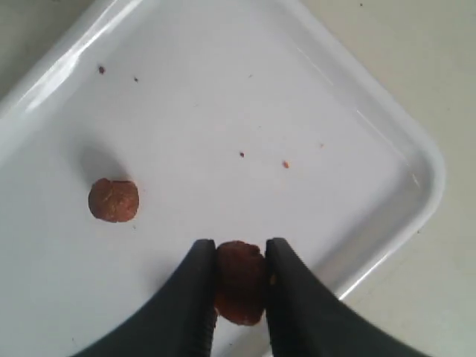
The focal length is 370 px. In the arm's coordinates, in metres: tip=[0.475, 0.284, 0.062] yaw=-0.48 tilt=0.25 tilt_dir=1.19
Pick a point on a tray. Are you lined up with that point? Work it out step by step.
Tray: at (209, 81)
Where the gripper would land: (241, 267)
Offset right in the picture: about -0.018 m
Offset up in the picture: about 0.069 m
Picture right, in the arm's axes = (cos(yaw), sin(yaw)) = (cos(-0.48), sin(-0.48)) = (0.887, -0.462)
Picture up, in the arm's axes = (-sin(yaw), cos(yaw)) = (0.462, 0.887)
Move = offset right * picture right + offset up * picture up = -0.018 * (0.887, -0.462) + 0.069 * (0.462, 0.887) = (0.016, 0.070) m
New position = tip + move = (0.475, 0.284) + (0.016, 0.070) = (0.491, 0.354) m
Distance to move = sqrt(0.016^2 + 0.070^2) = 0.072 m
Lined up (within 0.02 m)? 0.072 >= 0.02, so no
